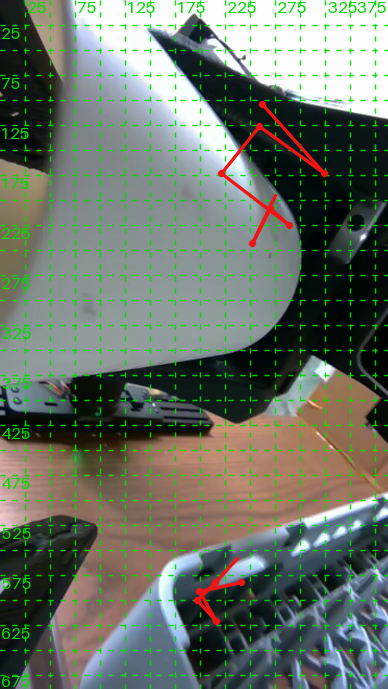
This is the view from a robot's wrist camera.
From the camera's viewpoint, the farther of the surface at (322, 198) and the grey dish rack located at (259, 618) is the grey dish rack located at (259, 618).
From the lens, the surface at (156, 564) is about 31 cm away.
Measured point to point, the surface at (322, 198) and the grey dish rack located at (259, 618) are 35 cm apart.
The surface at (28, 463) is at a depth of 34 cm.
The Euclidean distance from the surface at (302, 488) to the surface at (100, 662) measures 41 cm.
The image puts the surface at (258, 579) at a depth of 31 cm.
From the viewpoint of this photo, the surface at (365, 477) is 69 cm away.
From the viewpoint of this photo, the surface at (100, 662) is 20 cm away.
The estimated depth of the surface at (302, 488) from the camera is 54 cm.
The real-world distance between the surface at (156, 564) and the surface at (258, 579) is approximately 9 cm.
